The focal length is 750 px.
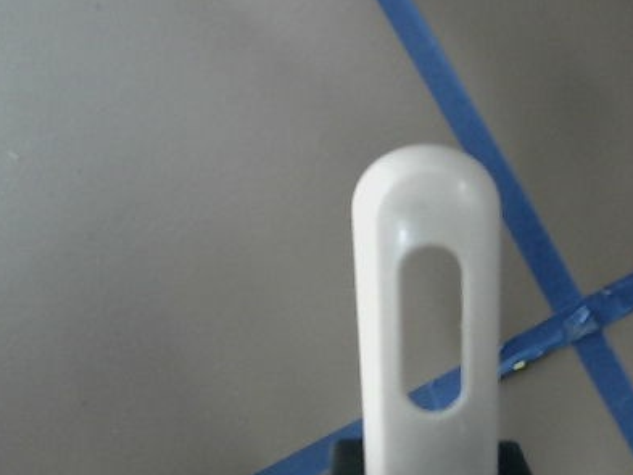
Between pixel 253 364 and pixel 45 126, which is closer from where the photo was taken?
pixel 253 364

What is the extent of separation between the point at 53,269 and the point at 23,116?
0.063 m

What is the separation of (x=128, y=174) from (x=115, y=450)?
0.097 meters

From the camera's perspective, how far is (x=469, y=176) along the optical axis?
0.129m

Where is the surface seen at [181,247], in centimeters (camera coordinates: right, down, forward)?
(-4.7, 0.3, 26.7)

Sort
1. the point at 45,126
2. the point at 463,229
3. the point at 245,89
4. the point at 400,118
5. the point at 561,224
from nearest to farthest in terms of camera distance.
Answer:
the point at 463,229 → the point at 561,224 → the point at 400,118 → the point at 245,89 → the point at 45,126

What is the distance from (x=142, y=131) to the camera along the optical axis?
28.0 centimetres

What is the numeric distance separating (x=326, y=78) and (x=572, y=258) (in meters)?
0.103

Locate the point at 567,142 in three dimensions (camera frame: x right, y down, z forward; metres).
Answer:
(0.079, -0.030, 0.229)

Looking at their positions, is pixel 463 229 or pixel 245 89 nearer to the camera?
pixel 463 229

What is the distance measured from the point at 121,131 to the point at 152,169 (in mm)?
21

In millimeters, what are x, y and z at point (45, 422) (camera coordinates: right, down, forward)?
(-96, 66, 274)

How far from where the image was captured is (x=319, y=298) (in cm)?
24.8

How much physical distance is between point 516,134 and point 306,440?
11.9 centimetres

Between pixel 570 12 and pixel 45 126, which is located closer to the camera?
pixel 570 12

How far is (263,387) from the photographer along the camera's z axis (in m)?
0.250

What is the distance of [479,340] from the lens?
131 mm

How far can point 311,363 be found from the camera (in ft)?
0.805

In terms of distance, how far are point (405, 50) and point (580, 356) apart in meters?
0.115

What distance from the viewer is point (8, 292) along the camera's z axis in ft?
0.943

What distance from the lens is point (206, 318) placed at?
10.23 inches

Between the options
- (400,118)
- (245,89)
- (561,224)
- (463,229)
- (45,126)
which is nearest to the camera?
(463,229)

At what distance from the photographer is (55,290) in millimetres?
281
